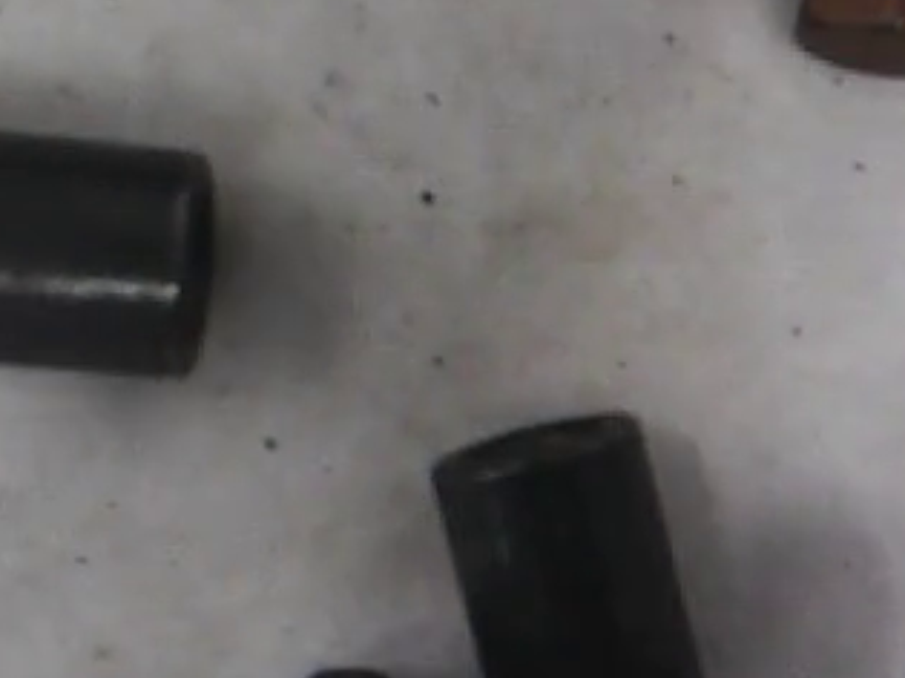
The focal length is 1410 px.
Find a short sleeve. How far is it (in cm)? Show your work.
Position in the image: (578, 639)
Edges: (482, 670), (688, 618)
Size in pixels = √((688 − 482)² + (670 − 618)²) = 212 px
True size ≈ 1.7 cm
Depth = focal length × true size / size in pixels = 1410 × 1.7 / 212 = 11.3 cm
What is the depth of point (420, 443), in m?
0.122
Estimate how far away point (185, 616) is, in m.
0.121
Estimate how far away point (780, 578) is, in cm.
12.9
